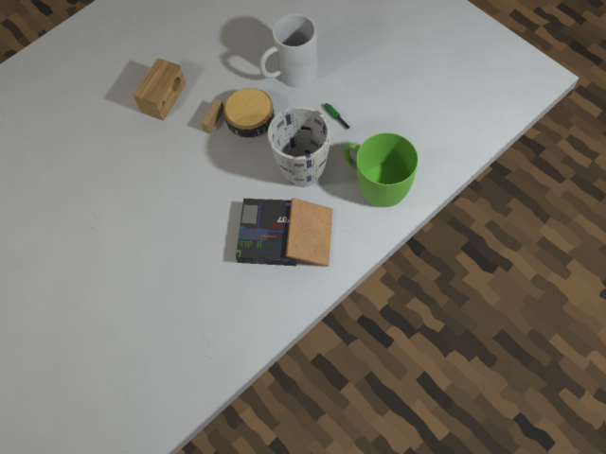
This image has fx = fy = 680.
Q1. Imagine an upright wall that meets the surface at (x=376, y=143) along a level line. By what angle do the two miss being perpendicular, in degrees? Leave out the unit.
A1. 89

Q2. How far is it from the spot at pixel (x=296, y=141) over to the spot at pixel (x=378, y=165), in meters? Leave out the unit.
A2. 0.141

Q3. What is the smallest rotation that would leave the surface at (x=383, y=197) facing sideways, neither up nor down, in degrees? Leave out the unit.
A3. 4

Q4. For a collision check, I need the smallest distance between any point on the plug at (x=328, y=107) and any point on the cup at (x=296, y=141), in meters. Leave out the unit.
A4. 0.070

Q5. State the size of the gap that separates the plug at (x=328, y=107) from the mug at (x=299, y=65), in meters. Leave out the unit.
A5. 0.055

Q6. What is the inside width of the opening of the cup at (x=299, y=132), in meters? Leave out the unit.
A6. 0.086

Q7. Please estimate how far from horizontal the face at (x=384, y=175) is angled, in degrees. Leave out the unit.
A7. 0

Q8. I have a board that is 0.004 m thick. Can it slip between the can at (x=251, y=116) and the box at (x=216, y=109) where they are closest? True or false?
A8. true

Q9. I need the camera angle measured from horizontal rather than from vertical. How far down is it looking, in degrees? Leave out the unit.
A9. 64

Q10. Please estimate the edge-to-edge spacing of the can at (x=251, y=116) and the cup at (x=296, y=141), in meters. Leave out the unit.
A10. 0.058

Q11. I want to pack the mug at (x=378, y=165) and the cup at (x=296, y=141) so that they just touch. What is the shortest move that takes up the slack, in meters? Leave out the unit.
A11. 0.024

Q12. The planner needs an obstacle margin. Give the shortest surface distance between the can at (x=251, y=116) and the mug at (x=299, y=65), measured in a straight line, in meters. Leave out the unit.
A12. 0.024

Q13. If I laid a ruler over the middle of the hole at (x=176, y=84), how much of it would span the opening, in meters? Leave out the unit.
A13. 0.027

